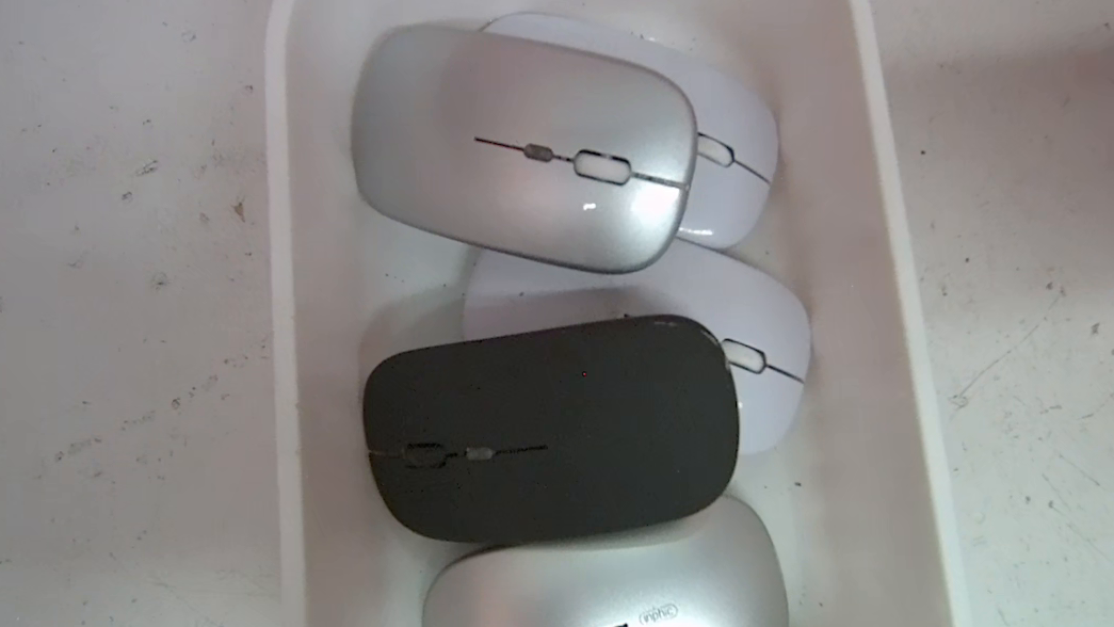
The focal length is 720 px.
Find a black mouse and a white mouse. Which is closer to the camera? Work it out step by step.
Black mouse: at (548, 433), depth ≈ 20.0 cm
White mouse: at (733, 118), depth ≈ 23.2 cm
Comparison: 20.0 < 23.2
Closer: black mouse
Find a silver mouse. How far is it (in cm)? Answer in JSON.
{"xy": [655, 611], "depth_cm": 20.8}
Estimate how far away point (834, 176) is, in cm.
21.1
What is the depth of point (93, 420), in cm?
23.6
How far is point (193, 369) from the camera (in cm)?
24.0
